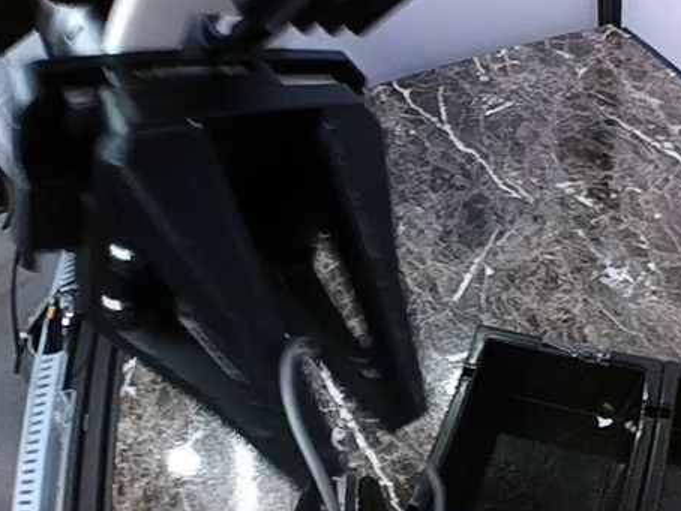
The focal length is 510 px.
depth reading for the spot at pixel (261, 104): 11 centimetres
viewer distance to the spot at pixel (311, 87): 12 centimetres
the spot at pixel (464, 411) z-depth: 28 centimetres
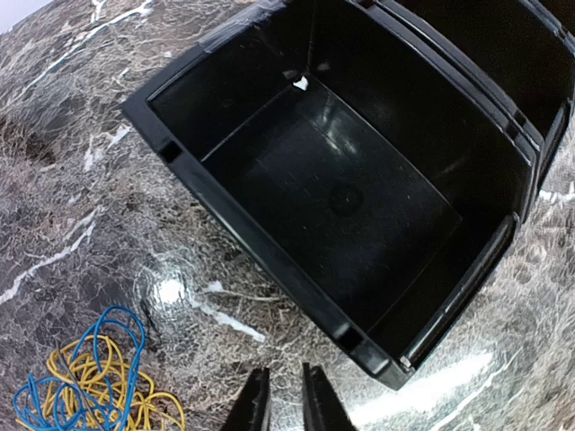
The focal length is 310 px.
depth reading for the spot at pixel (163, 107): 12 centimetres
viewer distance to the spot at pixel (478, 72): 11 centimetres
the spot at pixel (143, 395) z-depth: 16 centimetres
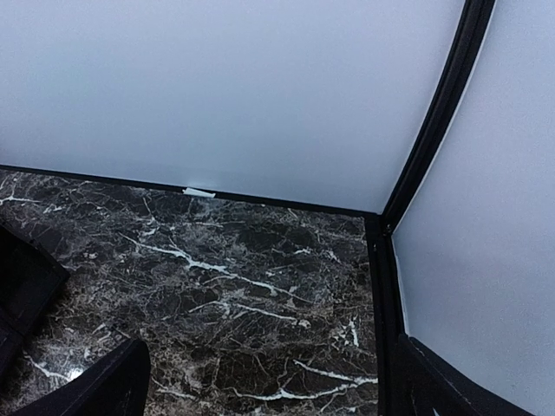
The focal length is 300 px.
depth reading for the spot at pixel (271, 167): 52 centimetres
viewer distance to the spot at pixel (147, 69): 41 centimetres
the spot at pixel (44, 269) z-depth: 38 centimetres
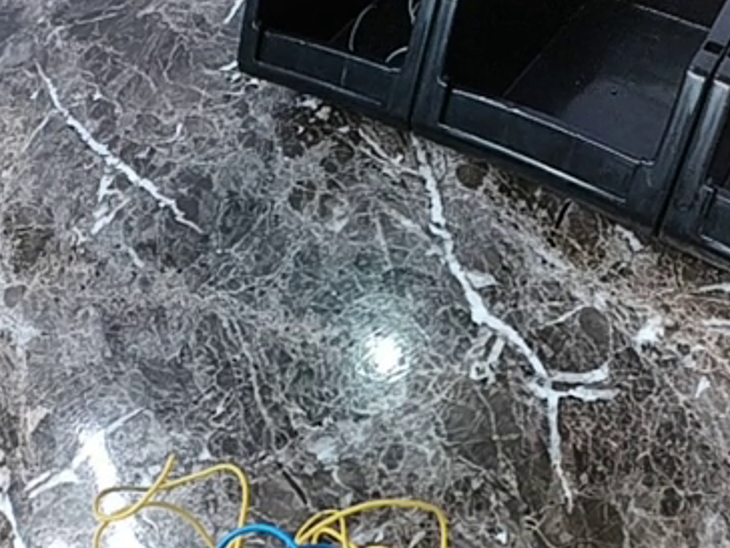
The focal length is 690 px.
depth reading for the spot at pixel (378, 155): 34 centimetres
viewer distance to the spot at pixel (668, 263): 27 centimetres
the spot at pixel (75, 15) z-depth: 53 centimetres
